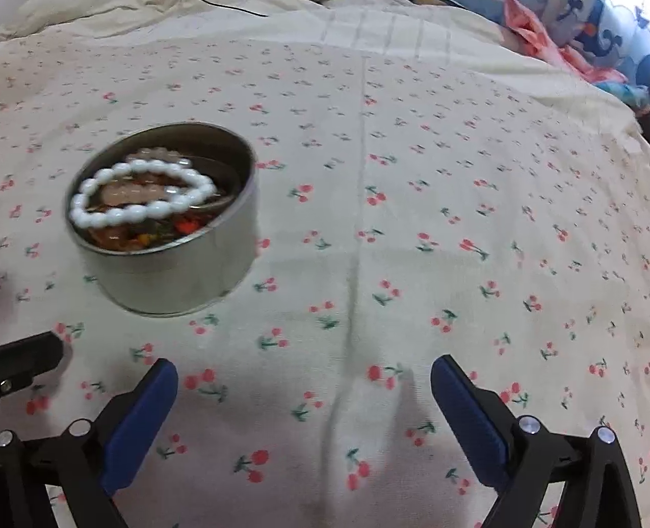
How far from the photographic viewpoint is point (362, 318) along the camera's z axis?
0.14 m

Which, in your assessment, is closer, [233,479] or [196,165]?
[233,479]

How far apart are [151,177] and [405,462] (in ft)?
0.57

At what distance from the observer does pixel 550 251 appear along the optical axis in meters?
0.18

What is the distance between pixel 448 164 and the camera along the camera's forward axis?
0.22m

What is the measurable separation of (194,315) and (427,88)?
0.35 metres

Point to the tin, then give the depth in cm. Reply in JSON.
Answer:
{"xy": [181, 280], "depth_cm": 11.5}

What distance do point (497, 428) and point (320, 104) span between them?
276 millimetres

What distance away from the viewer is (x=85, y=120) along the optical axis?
211 millimetres

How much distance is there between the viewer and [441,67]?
368 mm

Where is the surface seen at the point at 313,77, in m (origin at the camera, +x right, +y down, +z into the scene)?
(-0.009, -0.205, 0.300)

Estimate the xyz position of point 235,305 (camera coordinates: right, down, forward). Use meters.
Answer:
(-0.041, 0.019, 0.140)

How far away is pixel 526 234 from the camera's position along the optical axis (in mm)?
182

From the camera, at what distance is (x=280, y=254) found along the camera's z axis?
0.16m

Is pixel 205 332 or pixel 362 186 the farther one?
pixel 362 186

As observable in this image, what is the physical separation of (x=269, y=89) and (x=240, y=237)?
0.720ft

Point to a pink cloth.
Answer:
[537, 35]

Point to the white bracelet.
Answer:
(139,212)

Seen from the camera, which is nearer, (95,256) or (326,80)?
(95,256)

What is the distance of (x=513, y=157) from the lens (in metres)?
0.24
